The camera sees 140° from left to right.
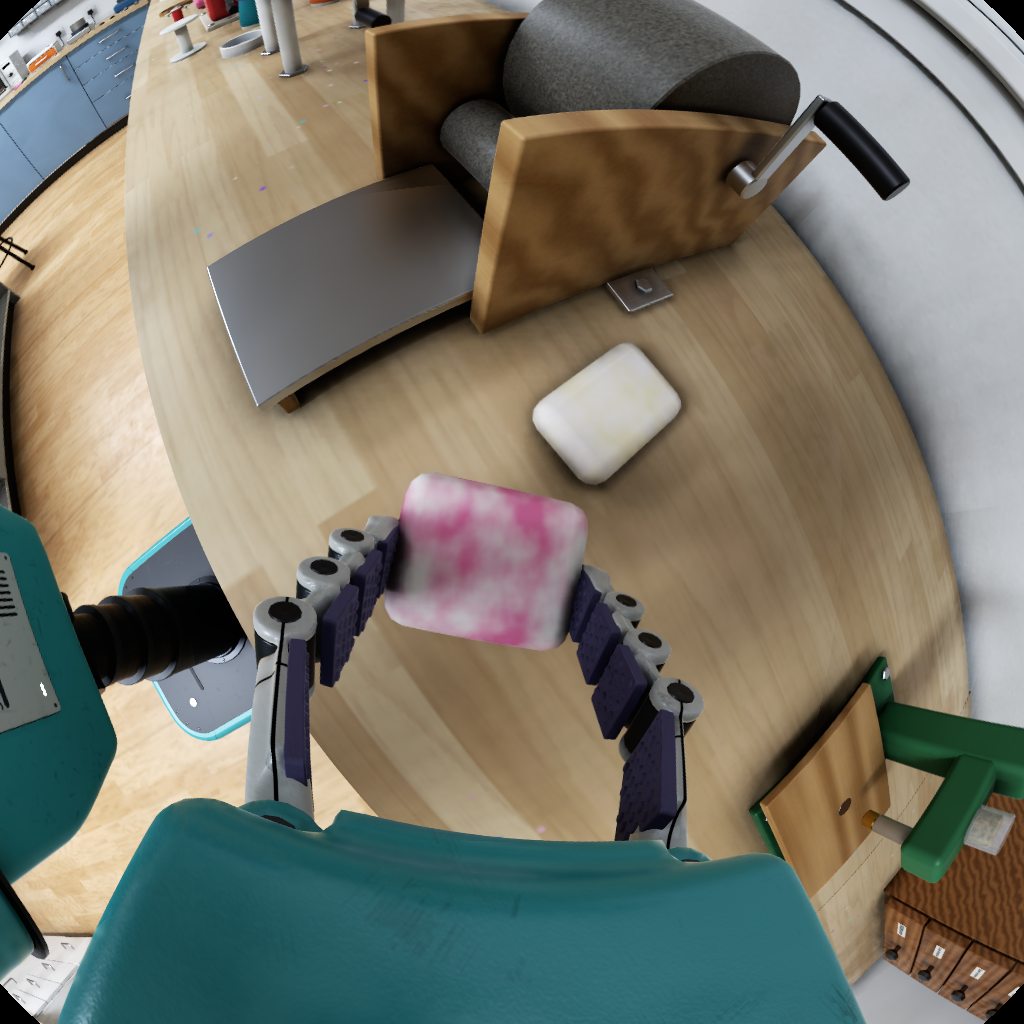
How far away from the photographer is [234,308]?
0.199 m

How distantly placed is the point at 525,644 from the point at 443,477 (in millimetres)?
69

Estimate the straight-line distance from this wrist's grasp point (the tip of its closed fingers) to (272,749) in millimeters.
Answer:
101

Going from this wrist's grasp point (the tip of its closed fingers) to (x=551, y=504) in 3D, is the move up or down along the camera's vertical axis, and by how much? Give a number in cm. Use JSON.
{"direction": "up", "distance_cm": 3.0}

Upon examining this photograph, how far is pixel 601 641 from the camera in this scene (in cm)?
12.2

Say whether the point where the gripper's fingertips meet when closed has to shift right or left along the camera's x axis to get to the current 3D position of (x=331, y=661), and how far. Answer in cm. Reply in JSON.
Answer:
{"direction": "left", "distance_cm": 3.4}

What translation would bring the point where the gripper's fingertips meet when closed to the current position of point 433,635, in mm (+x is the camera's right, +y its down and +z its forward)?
(-35, 43, 80)

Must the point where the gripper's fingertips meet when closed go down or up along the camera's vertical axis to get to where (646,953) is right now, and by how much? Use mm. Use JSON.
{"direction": "down", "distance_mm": 17}

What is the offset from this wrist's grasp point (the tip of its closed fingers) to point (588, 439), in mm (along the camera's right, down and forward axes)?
(52, -67, 81)

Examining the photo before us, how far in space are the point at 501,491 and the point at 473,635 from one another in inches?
2.13

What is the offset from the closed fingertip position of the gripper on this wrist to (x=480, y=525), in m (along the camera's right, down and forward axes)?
(-0.002, -0.022, 0.002)

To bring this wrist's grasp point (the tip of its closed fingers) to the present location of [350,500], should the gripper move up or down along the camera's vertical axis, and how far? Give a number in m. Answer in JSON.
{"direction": "up", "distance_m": 0.033}

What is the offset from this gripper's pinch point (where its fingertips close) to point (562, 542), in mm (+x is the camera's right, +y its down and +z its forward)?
(28, -16, 6)

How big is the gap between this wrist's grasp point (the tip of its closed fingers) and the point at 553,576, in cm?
2.5

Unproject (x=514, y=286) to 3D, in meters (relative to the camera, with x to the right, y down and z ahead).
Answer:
(0.001, -0.126, 0.212)

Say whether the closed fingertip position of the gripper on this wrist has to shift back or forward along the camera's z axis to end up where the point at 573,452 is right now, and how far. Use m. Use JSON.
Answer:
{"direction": "forward", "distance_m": 0.083}

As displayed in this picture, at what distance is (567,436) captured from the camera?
0.748 feet

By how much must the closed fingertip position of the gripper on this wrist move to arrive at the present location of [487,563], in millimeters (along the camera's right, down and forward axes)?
(1, -9, 1)

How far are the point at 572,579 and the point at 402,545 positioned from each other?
6.3cm

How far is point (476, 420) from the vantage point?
9.65 inches
